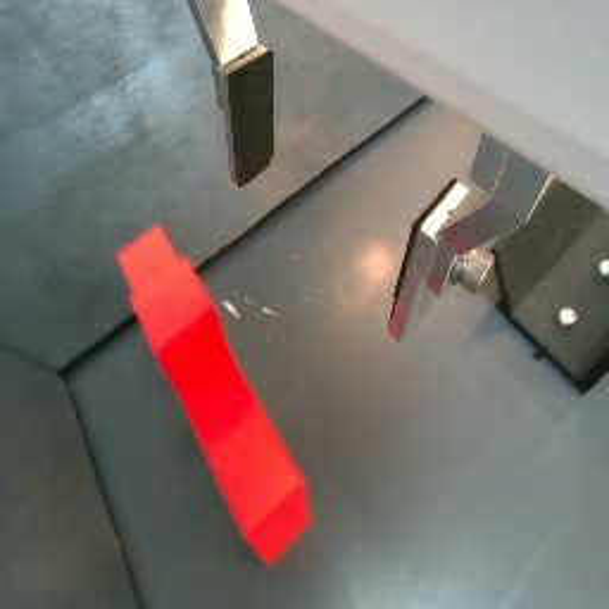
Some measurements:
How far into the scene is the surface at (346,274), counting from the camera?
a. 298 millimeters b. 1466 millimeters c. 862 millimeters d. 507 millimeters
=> a.
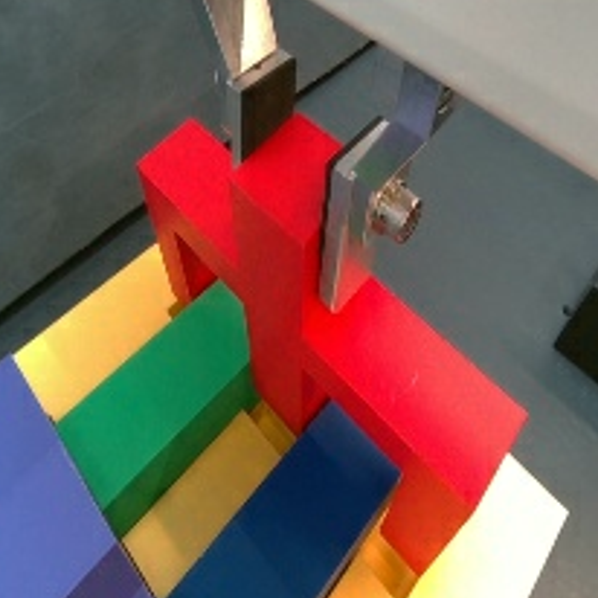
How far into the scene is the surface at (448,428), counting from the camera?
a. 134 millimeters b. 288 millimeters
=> a.
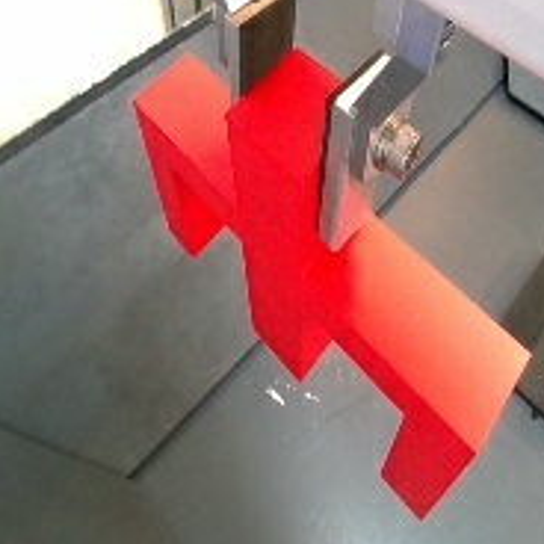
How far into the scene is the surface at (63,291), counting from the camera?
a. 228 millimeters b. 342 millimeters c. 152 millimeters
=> b.
